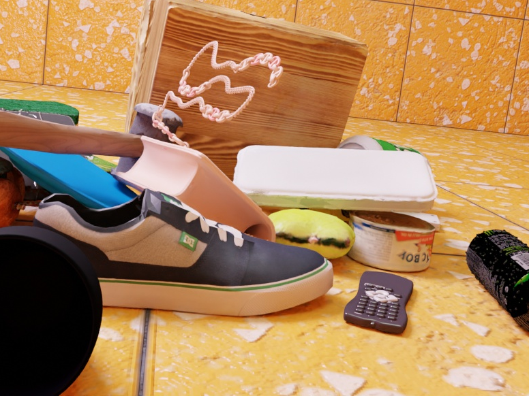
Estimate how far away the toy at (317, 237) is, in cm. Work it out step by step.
Edges: (268, 217), (353, 244)
Real size ≈ 8.8 cm
Apparent size = √((353 − 268)² + (244 − 217)²) = 89 px
Focal length ≈ 630 px
Distance from the camera = focal length × real size ÷ apparent size = 630 × 8.8 ÷ 89 = 62.3 cm
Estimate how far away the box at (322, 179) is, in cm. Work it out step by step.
Edges: (233, 174), (434, 182)
Real size ≈ 22.5 cm
Apparent size = √((434 − 233)² + (182 − 174)²) = 201 px
Distance from the camera = focal length × real size ÷ apparent size = 630 × 22.5 ÷ 201 = 70.5 cm
